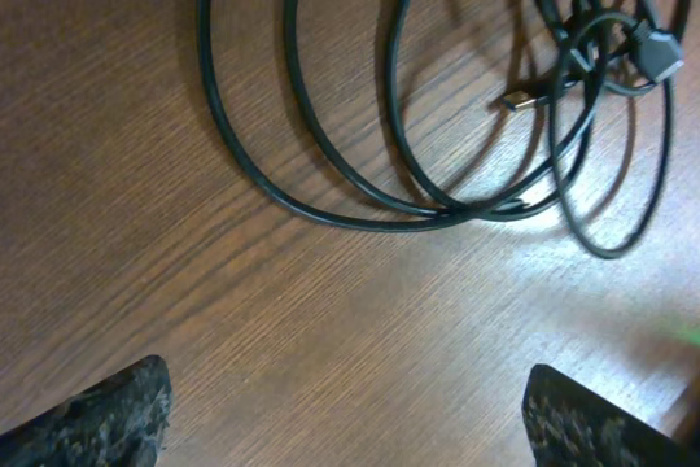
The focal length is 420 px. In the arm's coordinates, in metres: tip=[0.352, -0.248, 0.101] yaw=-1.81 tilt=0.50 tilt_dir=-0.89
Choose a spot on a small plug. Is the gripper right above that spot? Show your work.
Small plug: pixel (656, 49)
Where the gripper would land: (279, 290)
Gap right in the image: about 0.209 m
Gap up in the image: about 0.130 m
Image right, in the arm's axes = (cos(yaw), sin(yaw)) = (cos(-1.81), sin(-1.81)) = (-0.237, -0.972)
Image up, in the arm's axes = (-sin(yaw), cos(yaw)) = (0.972, -0.237)
Move = gap right * image right + gap up * image up = 0.209 * (-0.237, -0.972) + 0.130 * (0.972, -0.237) = (0.077, -0.234) m
Goal = tip + move = (0.352, -0.248) + (0.077, -0.234) = (0.429, -0.482) m
Distance to move = sqrt(0.077^2 + (-0.234)^2) = 0.246 m
Lined up (within 0.02 m)? 0.246 >= 0.02, so no
